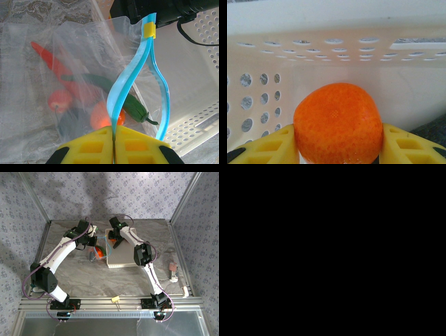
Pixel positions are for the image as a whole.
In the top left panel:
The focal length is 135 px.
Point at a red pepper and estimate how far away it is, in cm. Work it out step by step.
Pixel: (48, 59)
Opposite edges: (31, 42), (95, 100)
Apparent span = sqrt((95 - 31)^2 + (100 - 42)^2) = 86 px
Real span: about 18.2 cm
Depth = focal length * real span / apparent span = 135 * 18.2 / 86 = 28.6 cm
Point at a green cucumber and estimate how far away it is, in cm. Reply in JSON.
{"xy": [134, 108], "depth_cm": 21.4}
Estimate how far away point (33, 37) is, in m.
0.282
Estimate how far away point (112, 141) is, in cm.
7.1
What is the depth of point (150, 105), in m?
0.308
